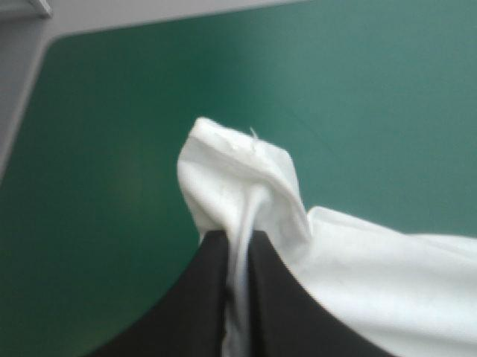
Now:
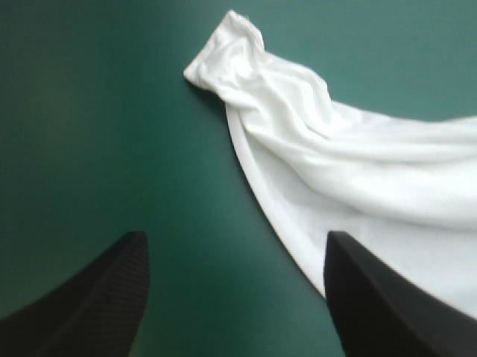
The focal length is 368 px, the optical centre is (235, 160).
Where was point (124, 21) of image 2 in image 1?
[235, 97]
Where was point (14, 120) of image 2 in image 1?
[156, 160]
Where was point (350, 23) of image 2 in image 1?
[407, 98]
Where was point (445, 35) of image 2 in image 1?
out of view
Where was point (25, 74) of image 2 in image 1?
[166, 131]
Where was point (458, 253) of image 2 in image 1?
out of view
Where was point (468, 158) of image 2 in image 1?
out of view
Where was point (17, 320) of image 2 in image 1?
on the gripper
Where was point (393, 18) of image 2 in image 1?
[443, 95]
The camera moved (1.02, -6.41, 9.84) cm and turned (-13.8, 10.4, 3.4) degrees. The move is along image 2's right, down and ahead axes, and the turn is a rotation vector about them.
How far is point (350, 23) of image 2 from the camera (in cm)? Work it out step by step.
In image 1: (407, 98)
Lens distortion: small
Corrected for the turn = (407, 98) rotated by (13.8, -10.4, -3.4) degrees = (334, 0)
Parallax in y = 0 - 23 = -23 px
Pixels from centre = 0 - 160 = -160 px
Depth = (focal length * move down - pixels from centre * move ahead) / parallax = (368 * (-6.41) - (-160) * 9.84) / (-23) = (-2358.88 - (-1574.4)) / (-23) = -784.48 / (-23) = 34.1 cm
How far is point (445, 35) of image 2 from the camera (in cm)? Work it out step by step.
In image 1: out of view, so can't triangulate
Depth by eye: about 33.9 cm
